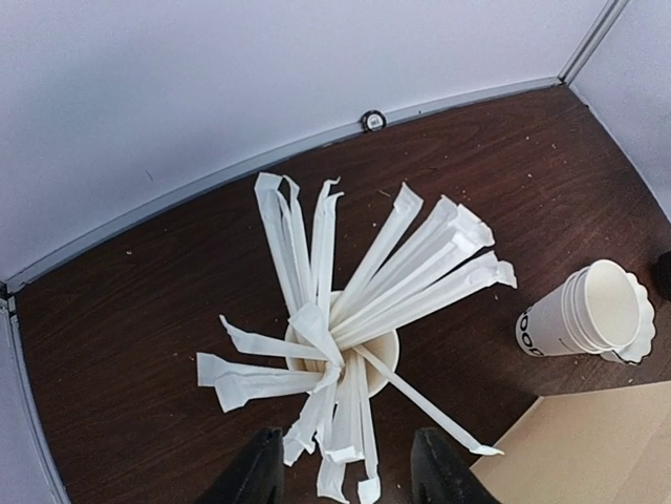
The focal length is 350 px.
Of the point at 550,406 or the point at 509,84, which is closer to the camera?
the point at 550,406

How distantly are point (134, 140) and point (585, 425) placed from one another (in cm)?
53.5

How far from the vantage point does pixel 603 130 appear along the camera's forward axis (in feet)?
1.92

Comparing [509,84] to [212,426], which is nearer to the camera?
[212,426]

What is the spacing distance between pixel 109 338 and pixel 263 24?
380 mm

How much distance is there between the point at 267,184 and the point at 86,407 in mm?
353

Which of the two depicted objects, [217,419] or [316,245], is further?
[217,419]

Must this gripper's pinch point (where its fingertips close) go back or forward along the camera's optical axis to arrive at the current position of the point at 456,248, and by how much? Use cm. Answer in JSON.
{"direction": "forward", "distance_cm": 9.2}

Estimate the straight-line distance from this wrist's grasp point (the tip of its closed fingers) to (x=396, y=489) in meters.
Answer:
0.30

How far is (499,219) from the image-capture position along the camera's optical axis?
0.46 meters

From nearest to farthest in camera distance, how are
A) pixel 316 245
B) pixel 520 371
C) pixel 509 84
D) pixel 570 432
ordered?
pixel 316 245, pixel 570 432, pixel 520 371, pixel 509 84

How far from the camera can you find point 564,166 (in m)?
0.52

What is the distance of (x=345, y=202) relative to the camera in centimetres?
43.8

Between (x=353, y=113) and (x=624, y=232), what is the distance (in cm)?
50.6

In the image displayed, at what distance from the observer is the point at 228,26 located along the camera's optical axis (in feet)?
0.89

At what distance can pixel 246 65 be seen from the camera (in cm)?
32.6

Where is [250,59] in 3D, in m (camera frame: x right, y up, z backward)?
(-0.100, 0.214, -0.320)

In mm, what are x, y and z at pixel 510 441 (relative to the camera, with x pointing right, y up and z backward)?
(181, -195, -324)

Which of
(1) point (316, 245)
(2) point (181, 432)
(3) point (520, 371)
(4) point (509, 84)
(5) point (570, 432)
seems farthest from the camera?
(4) point (509, 84)

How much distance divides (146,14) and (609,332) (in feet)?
1.64

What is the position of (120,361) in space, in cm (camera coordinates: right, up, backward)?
(-25.5, -11.2, -33.5)

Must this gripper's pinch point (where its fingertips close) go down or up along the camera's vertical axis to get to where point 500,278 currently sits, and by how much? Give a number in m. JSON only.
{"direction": "up", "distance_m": 0.044}

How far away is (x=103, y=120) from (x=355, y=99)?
32.9 cm

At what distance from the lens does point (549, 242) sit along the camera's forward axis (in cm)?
45.5

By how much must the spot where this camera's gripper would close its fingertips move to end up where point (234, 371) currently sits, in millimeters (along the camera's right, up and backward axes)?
(-52, 3, -60)

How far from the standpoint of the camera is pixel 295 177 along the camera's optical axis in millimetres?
444

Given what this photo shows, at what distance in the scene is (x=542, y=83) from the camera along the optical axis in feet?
2.01
